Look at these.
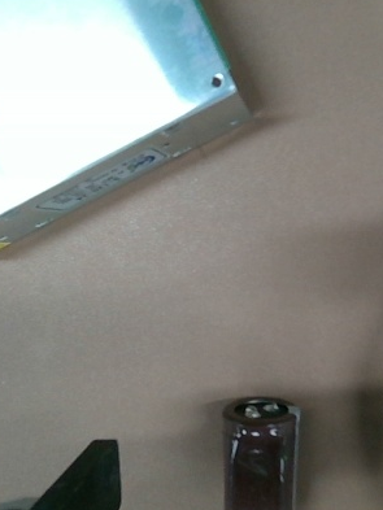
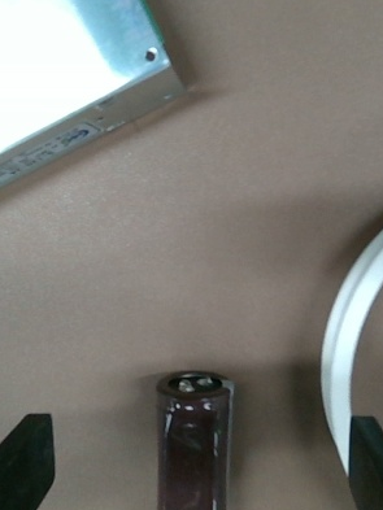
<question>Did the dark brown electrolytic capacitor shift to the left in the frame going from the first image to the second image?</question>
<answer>yes</answer>
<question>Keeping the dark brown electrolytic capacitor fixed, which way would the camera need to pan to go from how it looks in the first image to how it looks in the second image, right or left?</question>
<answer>right</answer>
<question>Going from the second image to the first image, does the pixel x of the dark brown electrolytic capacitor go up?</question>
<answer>yes</answer>
